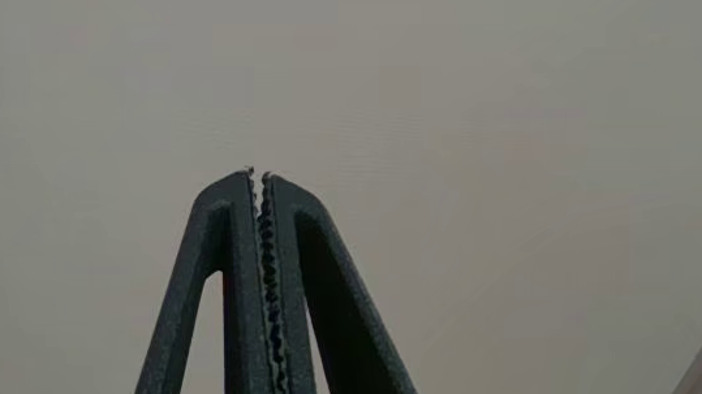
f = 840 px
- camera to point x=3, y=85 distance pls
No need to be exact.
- Point x=3, y=85 is at a depth of 47 cm.
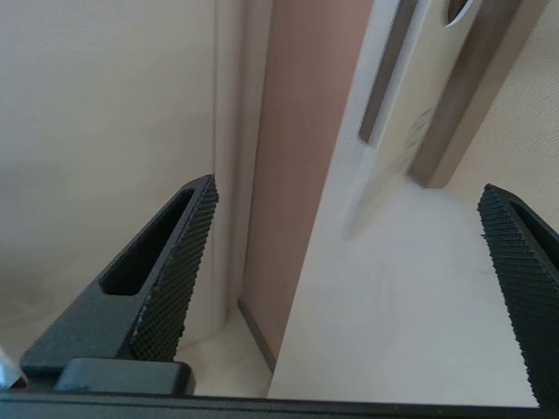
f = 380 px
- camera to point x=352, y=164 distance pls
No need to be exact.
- Point x=352, y=164 is at a depth of 32 cm.
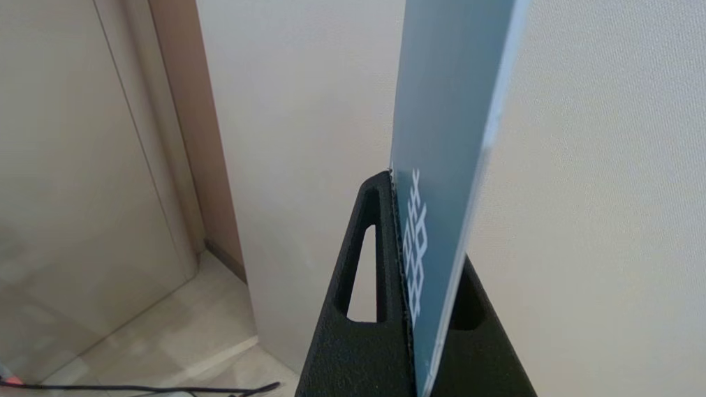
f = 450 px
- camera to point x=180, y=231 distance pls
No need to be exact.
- Point x=180, y=231 is at a depth of 108 cm.
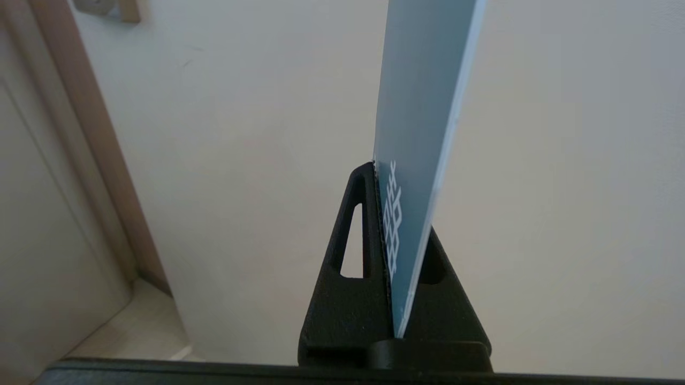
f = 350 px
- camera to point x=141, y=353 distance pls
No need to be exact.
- Point x=141, y=353 is at a depth of 93 cm.
